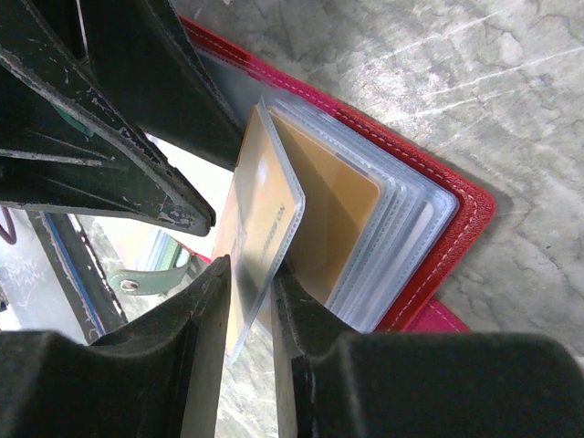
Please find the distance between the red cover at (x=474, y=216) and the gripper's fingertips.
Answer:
7.7 cm.
